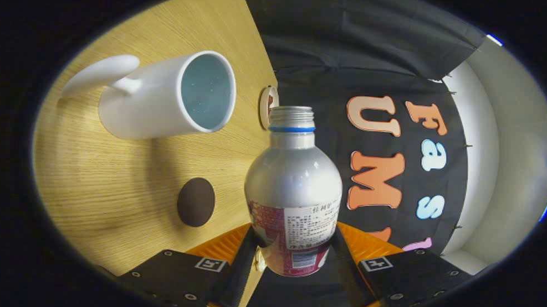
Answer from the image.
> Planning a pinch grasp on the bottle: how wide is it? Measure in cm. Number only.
6.2
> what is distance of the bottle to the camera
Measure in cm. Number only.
9.8
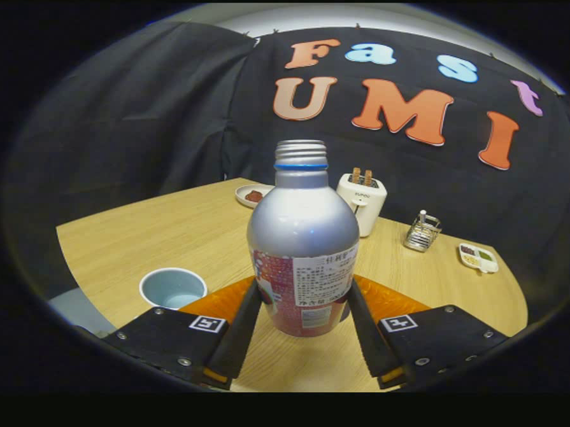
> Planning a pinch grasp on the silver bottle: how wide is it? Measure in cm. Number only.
6.1
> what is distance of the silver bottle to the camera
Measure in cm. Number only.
9.8
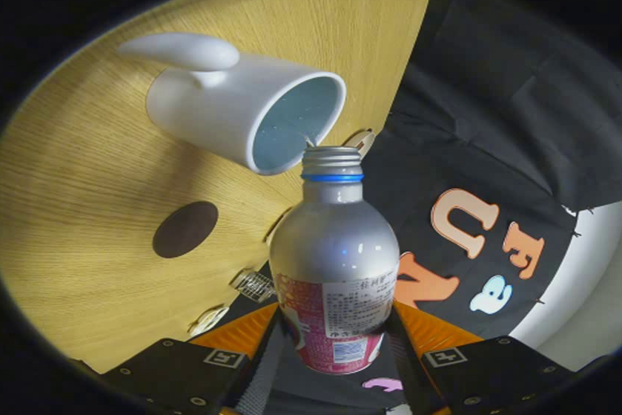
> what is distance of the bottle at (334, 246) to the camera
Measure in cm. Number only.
9.7
